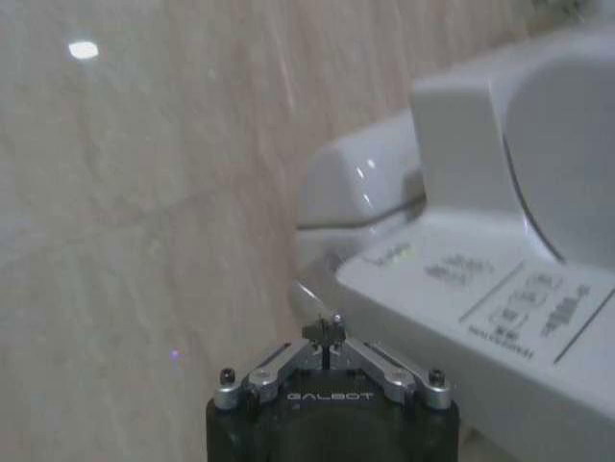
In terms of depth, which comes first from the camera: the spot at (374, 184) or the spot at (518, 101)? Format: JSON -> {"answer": "spot at (518, 101)"}
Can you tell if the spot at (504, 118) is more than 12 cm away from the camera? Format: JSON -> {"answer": true}
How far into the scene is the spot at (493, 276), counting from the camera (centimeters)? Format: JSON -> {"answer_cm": 18.5}
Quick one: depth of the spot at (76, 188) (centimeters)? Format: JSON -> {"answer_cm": 39.8}
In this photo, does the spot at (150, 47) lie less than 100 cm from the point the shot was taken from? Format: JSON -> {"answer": true}
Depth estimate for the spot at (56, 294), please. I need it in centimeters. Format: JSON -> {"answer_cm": 38.7}
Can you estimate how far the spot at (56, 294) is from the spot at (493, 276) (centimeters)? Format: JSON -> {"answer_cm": 47.6}
